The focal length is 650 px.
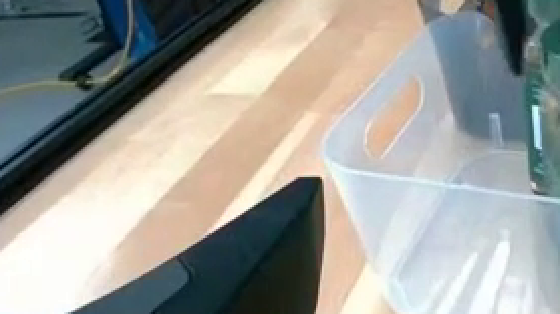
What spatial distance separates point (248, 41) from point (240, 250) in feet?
1.686

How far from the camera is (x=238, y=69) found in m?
0.535

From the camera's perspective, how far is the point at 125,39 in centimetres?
318.1

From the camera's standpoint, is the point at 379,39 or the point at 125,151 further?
the point at 379,39

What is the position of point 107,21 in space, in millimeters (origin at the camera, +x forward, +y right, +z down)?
(3146, -773, -632)

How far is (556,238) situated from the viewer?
0.201m

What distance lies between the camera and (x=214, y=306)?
0.221 feet

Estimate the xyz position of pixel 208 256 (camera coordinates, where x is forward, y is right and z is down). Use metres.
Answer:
(0.079, -0.008, 0.011)

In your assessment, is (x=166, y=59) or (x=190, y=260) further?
(x=166, y=59)

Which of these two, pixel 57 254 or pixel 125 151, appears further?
pixel 125 151

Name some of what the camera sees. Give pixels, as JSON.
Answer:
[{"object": "clear tray", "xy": [401, 158]}]

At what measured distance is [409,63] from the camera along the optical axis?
1.001 ft

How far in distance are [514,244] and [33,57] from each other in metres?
3.686

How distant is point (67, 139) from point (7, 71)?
3.302m

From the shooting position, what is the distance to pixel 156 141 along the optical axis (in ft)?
1.532

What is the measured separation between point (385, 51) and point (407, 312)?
0.873ft

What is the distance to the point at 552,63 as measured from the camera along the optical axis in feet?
0.681

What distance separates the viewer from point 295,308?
0.090m
